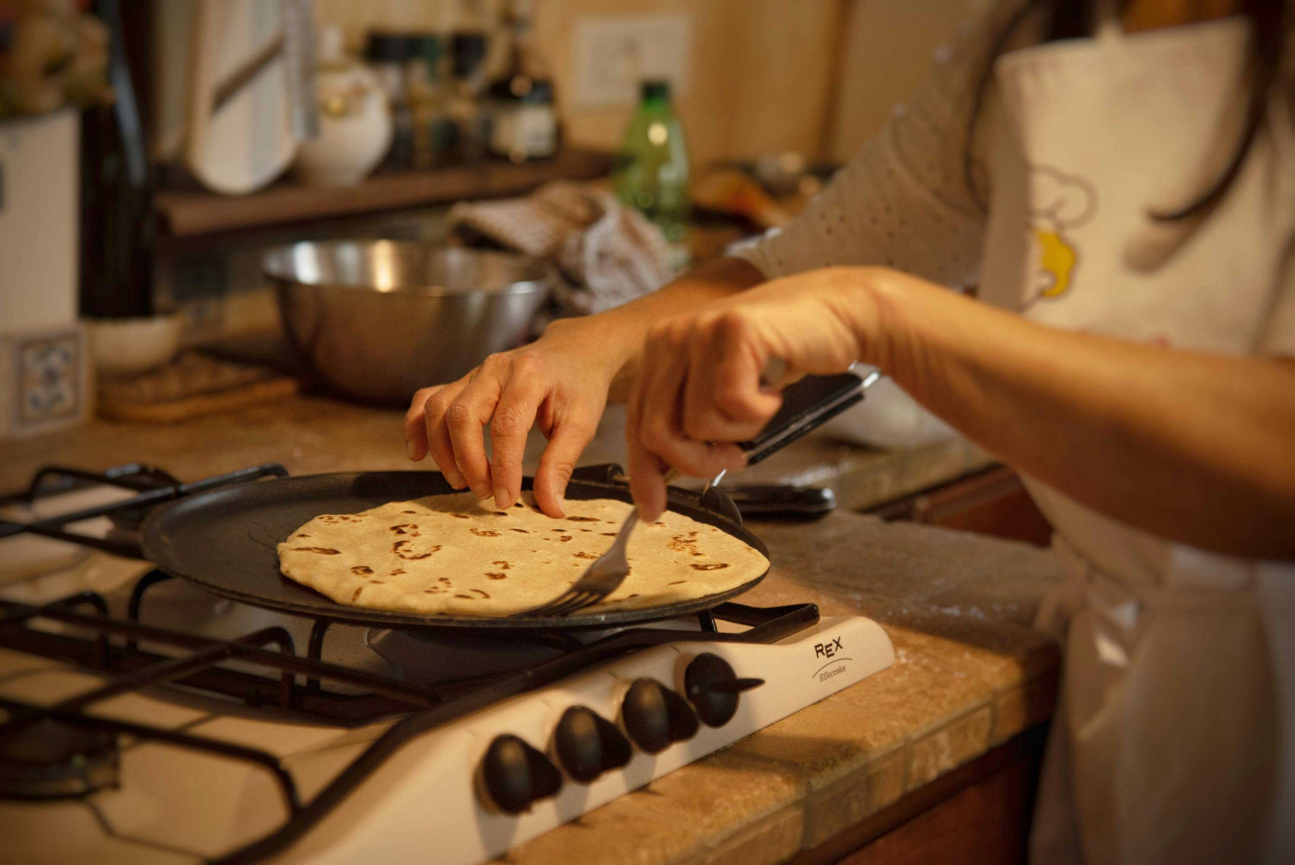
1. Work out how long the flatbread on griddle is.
25.4 cm
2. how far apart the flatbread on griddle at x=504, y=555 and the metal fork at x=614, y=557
8.1 cm
